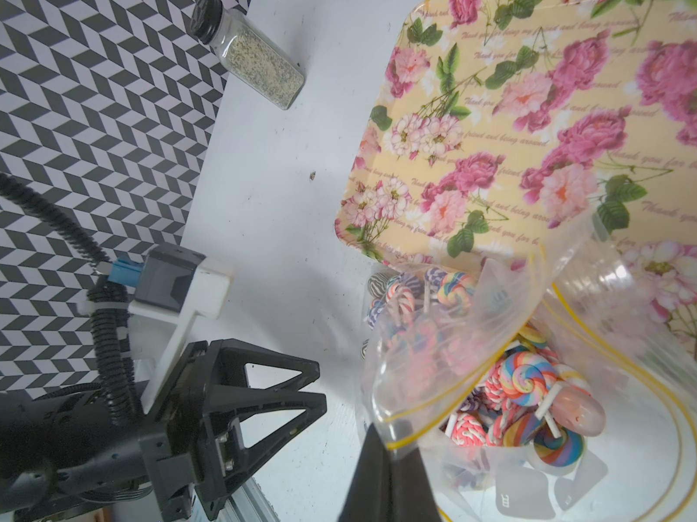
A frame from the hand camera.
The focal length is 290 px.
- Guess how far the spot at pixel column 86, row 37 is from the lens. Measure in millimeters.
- 462 mm
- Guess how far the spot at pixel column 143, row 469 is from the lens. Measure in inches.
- 6.7 in
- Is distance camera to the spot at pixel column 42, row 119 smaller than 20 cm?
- no
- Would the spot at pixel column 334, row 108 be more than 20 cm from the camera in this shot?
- yes
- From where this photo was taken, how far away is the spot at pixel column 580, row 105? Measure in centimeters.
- 17.9 cm
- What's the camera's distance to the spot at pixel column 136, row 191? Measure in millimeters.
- 551 mm
